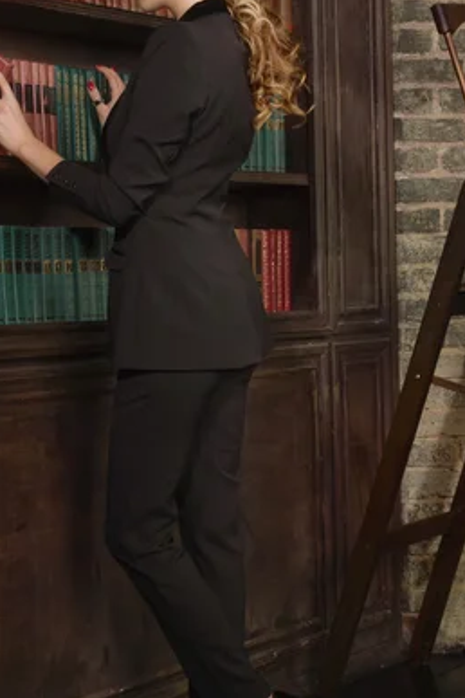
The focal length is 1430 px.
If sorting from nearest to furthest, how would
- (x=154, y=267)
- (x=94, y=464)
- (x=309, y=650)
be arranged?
(x=154, y=267), (x=94, y=464), (x=309, y=650)

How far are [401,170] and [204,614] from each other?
171 centimetres

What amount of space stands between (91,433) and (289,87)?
872 mm

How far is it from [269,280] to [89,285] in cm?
66

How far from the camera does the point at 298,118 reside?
12.3ft

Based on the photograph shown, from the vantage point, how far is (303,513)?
3.67 meters

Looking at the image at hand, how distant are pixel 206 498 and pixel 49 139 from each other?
90 cm

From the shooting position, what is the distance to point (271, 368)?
11.7 feet

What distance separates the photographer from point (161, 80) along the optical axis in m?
2.52

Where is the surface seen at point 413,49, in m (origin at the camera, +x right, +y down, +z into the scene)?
(0.49, -0.81, 3.91)

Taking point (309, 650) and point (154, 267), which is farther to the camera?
point (309, 650)

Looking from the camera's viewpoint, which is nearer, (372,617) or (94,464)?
(94,464)

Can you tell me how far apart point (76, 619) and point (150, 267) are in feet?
2.87

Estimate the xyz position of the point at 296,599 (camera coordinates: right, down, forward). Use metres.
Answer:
(0.16, 0.63, 3.65)

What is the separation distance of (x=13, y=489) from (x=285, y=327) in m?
0.94

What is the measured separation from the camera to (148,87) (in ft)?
8.28

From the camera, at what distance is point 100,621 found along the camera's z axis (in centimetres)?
309

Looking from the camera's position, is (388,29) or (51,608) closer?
(51,608)

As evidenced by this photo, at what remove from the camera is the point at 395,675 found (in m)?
3.76

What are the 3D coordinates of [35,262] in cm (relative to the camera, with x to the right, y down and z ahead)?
(-42, -18, 303)

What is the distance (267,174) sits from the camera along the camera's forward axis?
3570mm

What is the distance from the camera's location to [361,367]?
3.85 metres

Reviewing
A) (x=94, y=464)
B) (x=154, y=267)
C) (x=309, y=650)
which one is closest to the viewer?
(x=154, y=267)
